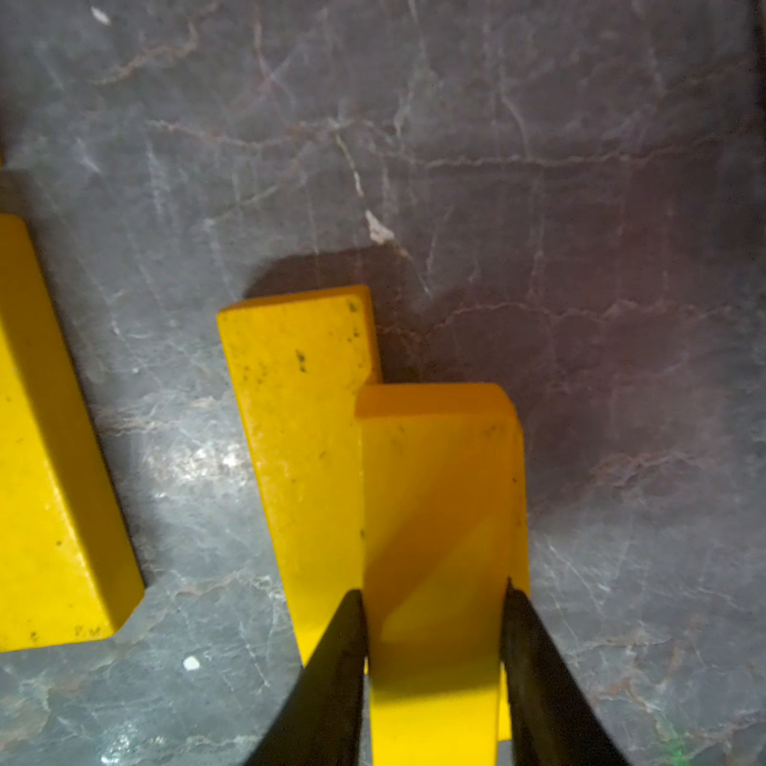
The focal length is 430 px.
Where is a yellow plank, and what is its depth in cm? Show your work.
Location: (439, 435)
Opposite edges: (364, 578), (511, 572)
Apparent size = √((511 - 364)² + (578 - 572)²) = 147 px
Actual size ≈ 3.0 cm
Depth = focal length · actual size / apparent size = 430 · 3.0 / 147 = 8.8 cm
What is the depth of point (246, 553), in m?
0.12
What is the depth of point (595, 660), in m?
0.14
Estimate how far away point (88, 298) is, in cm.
9.5
